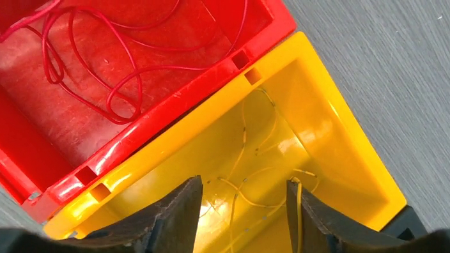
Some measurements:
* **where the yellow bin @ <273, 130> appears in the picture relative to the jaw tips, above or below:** above
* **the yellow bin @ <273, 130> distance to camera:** 22.1 cm
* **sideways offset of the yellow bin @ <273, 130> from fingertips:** right by 2.3 cm
